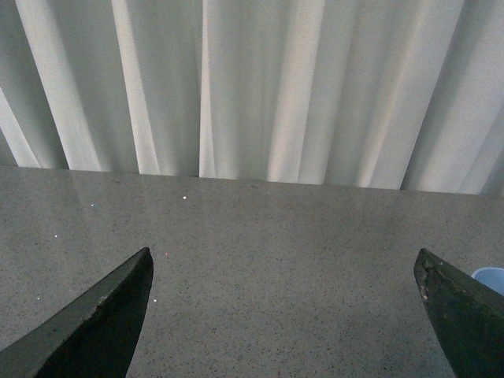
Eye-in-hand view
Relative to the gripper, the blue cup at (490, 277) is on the right.
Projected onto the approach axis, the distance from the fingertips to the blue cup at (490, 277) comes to 17 centimeters.
